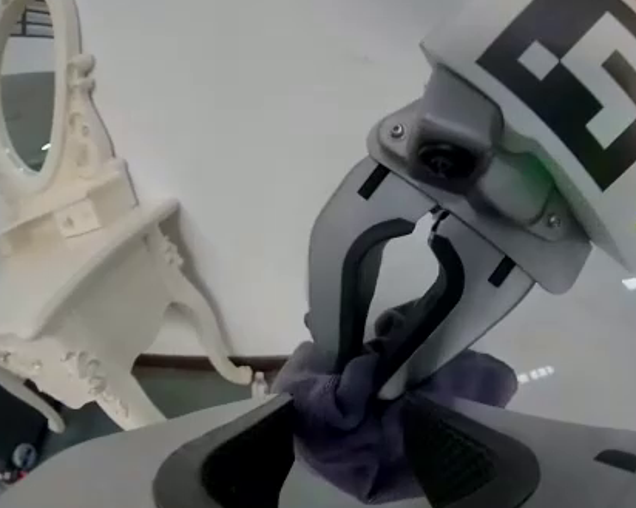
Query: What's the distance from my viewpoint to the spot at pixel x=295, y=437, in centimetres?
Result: 10.2
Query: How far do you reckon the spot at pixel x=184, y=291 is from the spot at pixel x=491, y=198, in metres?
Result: 0.689
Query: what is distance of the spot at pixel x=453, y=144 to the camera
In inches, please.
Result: 2.7
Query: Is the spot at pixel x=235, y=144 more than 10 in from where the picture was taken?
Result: yes
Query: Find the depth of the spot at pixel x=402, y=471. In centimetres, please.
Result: 8.8
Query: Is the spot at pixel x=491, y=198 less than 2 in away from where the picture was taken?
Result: no
